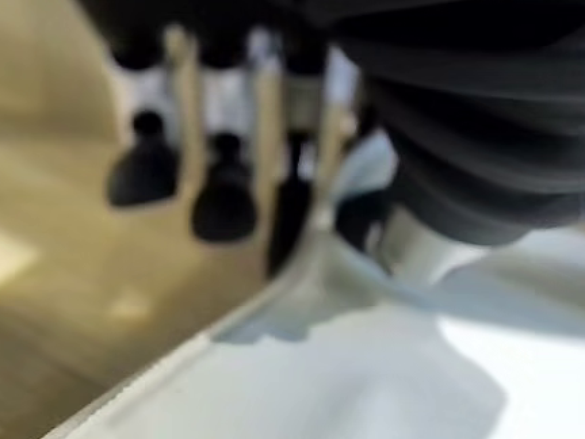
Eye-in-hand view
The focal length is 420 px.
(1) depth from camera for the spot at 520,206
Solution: 8 centimetres or so.
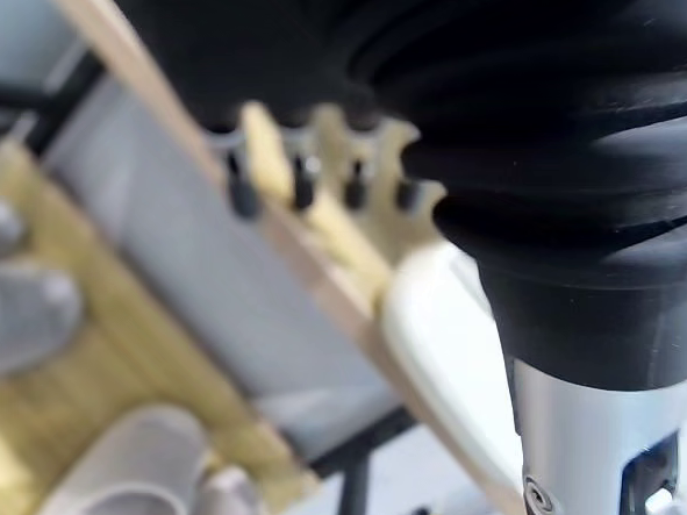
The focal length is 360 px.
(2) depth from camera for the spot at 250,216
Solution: 17 centimetres or so.
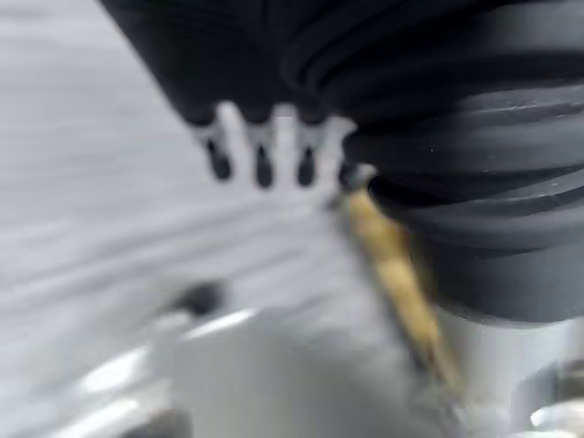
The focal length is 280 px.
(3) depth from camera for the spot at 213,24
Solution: 7 centimetres or so.
